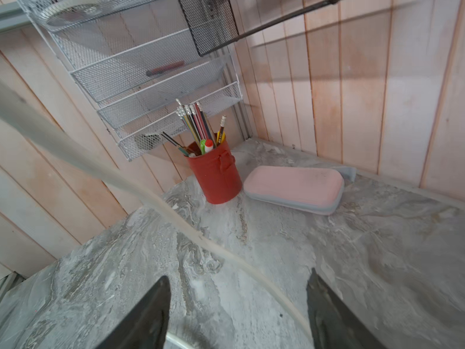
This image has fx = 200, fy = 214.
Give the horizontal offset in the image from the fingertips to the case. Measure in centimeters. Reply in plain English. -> The off-center distance of the case from the gripper centerline is 9.0 cm right.
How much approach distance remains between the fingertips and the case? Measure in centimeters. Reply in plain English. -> The remaining forward travel before the fingers are even with the case is 22.6 cm.
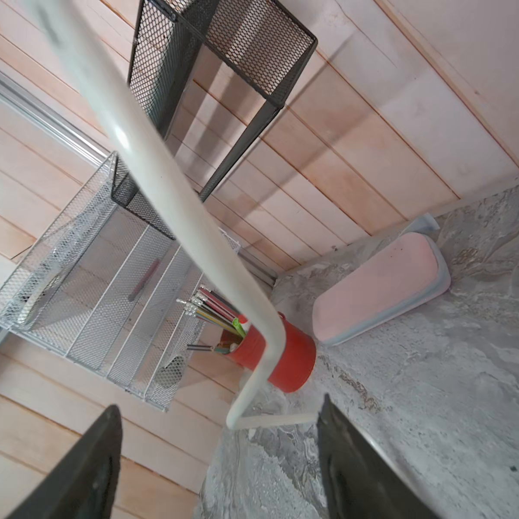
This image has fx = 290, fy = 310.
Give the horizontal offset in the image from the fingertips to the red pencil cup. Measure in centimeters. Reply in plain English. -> The off-center distance of the red pencil cup from the gripper centerline is 10.5 cm right.
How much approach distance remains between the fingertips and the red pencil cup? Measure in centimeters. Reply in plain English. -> The remaining forward travel before the fingers are even with the red pencil cup is 25.3 cm.
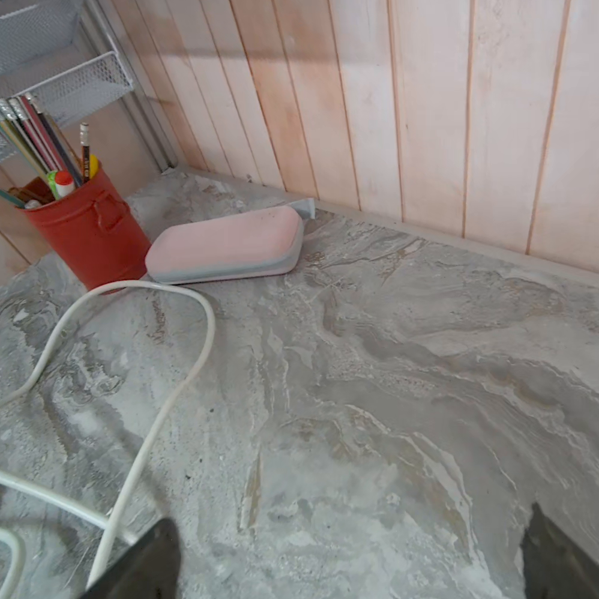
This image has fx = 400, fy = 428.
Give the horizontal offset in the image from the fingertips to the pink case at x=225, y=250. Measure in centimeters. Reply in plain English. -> The off-center distance of the pink case from the gripper centerline is 13.9 cm left.
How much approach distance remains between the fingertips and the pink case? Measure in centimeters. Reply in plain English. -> The remaining forward travel before the fingers are even with the pink case is 34.4 cm.
